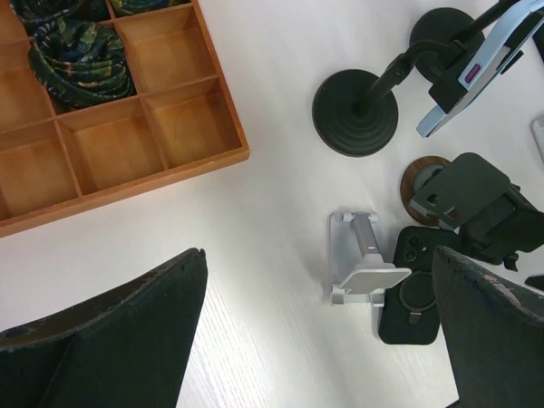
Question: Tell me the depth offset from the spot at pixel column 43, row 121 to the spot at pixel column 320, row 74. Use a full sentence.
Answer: The extra depth of the spot at pixel column 320, row 74 over the spot at pixel column 43, row 121 is 8.4 cm.

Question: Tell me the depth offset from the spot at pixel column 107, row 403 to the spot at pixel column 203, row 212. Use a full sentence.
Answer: The extra depth of the spot at pixel column 203, row 212 over the spot at pixel column 107, row 403 is 38.1 cm.

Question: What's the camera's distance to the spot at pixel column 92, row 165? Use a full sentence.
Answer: In camera coordinates, the spot at pixel column 92, row 165 has a depth of 45.7 cm.

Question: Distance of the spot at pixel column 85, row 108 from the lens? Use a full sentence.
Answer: The estimated depth of the spot at pixel column 85, row 108 from the camera is 41.8 cm.

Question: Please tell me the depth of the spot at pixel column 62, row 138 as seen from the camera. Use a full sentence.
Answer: The range from the camera to the spot at pixel column 62, row 138 is 41.3 cm.

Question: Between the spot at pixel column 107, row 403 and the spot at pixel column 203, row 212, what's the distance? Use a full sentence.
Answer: The estimated distance from the spot at pixel column 203, row 212 to the spot at pixel column 107, row 403 is 38.4 cm.

